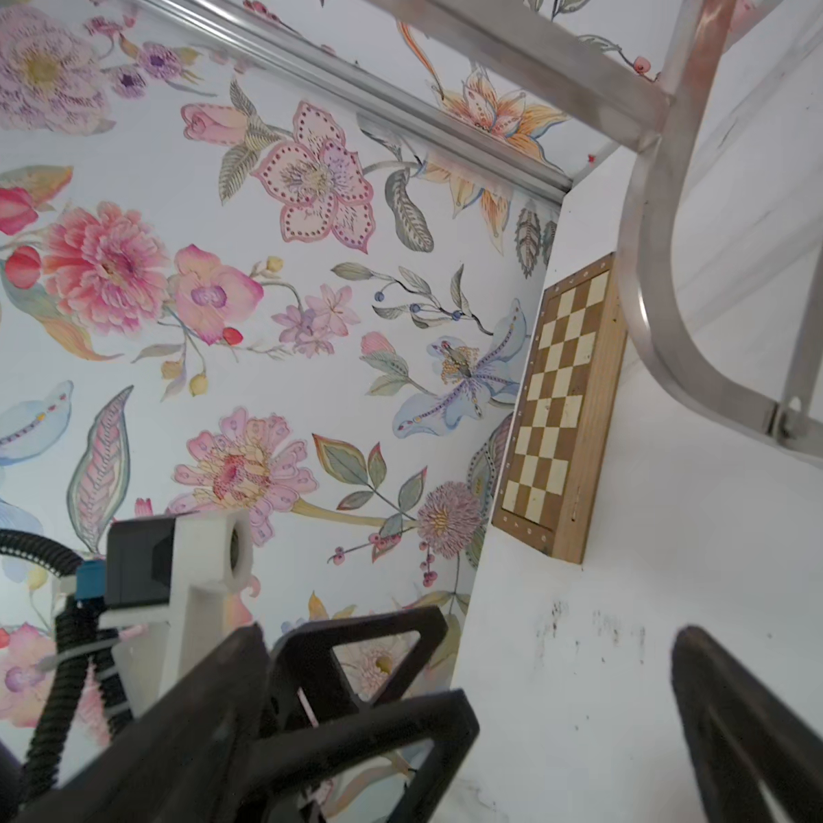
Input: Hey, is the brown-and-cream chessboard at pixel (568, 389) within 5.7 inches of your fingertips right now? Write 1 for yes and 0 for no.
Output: 0
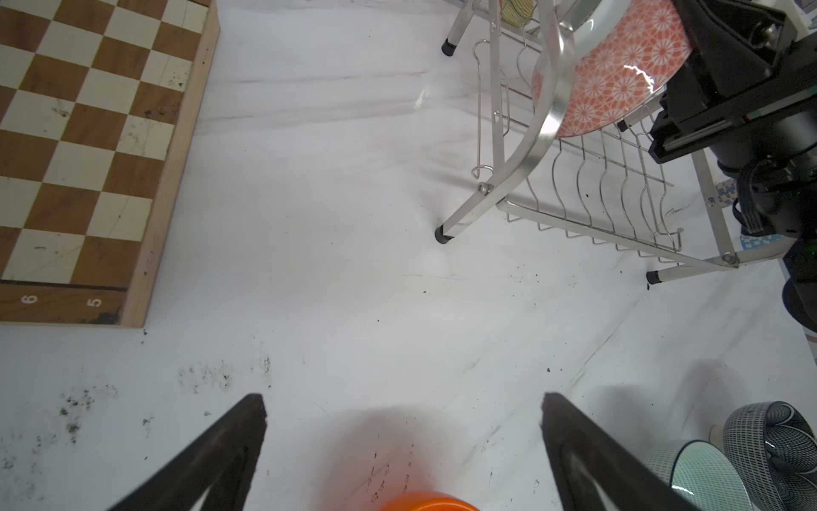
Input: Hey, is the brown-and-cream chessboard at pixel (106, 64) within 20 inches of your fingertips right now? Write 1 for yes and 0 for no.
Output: 1
